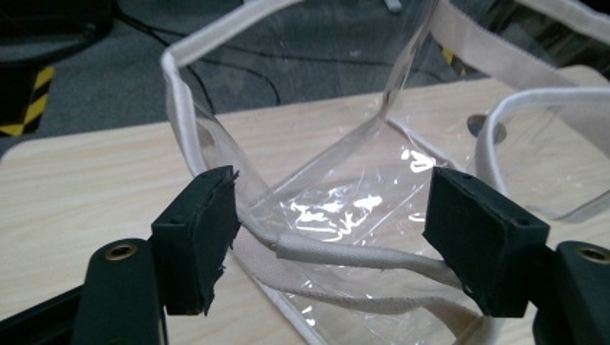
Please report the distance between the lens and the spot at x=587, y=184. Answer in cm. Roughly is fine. I'd estimate 37 cm.
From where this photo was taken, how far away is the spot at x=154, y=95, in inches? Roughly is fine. Somewhere near 48 in.
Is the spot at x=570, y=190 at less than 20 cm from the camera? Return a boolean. False
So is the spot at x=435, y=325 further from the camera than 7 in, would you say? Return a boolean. True
